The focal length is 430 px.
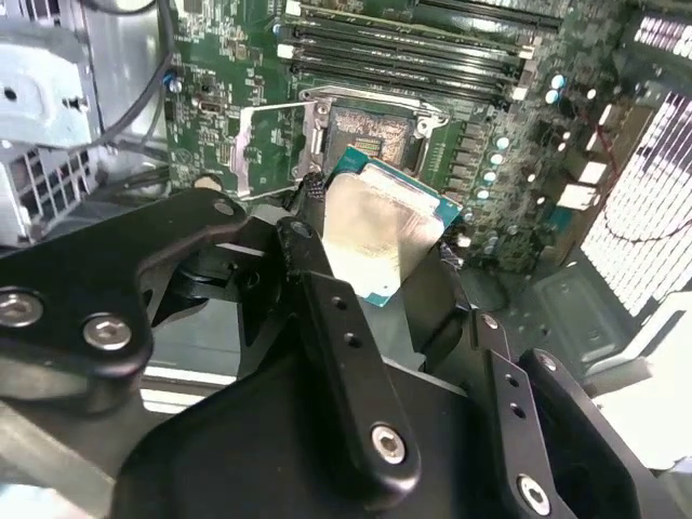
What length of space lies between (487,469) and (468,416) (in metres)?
0.015

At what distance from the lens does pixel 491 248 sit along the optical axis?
1.142 ft

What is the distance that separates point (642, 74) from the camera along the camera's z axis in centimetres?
26.2

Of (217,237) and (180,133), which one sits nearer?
(217,237)

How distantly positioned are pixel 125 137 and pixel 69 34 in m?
0.101

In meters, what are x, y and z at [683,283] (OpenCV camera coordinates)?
(0.176, 0.014, 0.219)

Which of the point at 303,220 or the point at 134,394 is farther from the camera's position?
the point at 303,220

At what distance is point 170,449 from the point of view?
0.178 feet

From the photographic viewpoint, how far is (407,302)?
0.151m

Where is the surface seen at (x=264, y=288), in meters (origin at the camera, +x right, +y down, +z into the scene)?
(-0.020, 0.008, 0.108)

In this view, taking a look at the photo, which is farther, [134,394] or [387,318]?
[387,318]

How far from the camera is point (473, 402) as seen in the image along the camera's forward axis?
3.49 inches

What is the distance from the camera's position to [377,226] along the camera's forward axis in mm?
146

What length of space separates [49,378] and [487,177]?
0.303 meters

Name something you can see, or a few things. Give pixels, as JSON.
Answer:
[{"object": "cpu cover", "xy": [241, 152]}]

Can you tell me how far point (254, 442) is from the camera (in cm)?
6.0

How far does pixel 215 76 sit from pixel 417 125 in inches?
5.46

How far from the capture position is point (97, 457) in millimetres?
54
